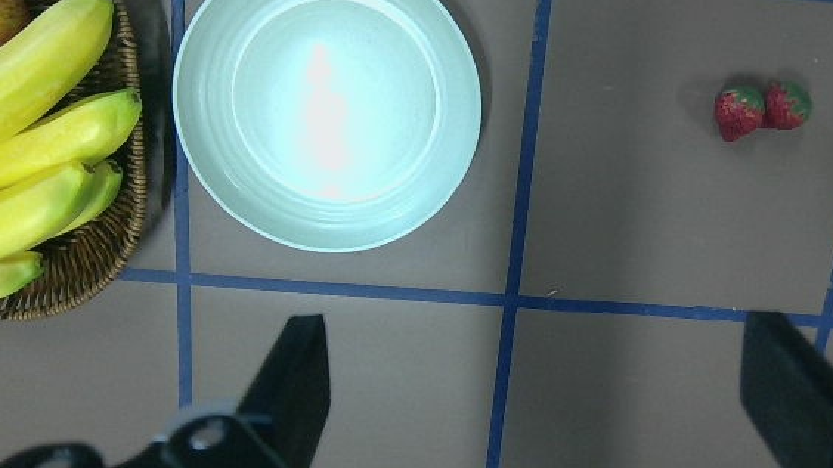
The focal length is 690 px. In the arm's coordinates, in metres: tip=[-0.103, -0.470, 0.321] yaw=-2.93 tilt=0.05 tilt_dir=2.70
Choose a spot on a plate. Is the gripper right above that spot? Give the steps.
Plate: pixel (327, 95)
Spot straight below the gripper: (493, 106)
Offset right in the picture: about -0.110 m
Offset up in the picture: about 0.011 m
Picture right, in the arm's axes = (cos(yaw), sin(yaw)) = (cos(-2.93), sin(-2.93)) = (-0.978, -0.210)
Picture up, in the arm's axes = (-sin(yaw), cos(yaw)) = (0.210, -0.978)
Move = offset right * picture right + offset up * picture up = -0.110 * (-0.978, -0.210) + 0.011 * (0.210, -0.978) = (0.110, 0.012) m
Target = tip + move = (-0.103, -0.470) + (0.110, 0.012) = (0.007, -0.458) m
Distance to move = sqrt(0.110^2 + 0.012^2) = 0.111 m
Lined up (within 0.02 m)? 0.111 >= 0.02, so no
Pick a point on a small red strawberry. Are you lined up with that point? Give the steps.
Small red strawberry: pixel (740, 104)
Spot straight below the gripper: (493, 106)
Offset right in the picture: about 0.161 m
Offset up in the picture: about 0.003 m
Picture right, in the arm's axes = (cos(yaw), sin(yaw)) = (cos(-2.93), sin(-2.93)) = (-0.978, -0.210)
Picture up, in the arm's axes = (-sin(yaw), cos(yaw)) = (0.210, -0.978)
Move = offset right * picture right + offset up * picture up = 0.161 * (-0.978, -0.210) + 0.003 * (0.210, -0.978) = (-0.157, -0.037) m
Target = tip + move = (-0.103, -0.470) + (-0.157, -0.037) = (-0.260, -0.507) m
Distance to move = sqrt((-0.157)^2 + (-0.037)^2) = 0.161 m
Lined up (within 0.02 m)? 0.161 >= 0.02, so no
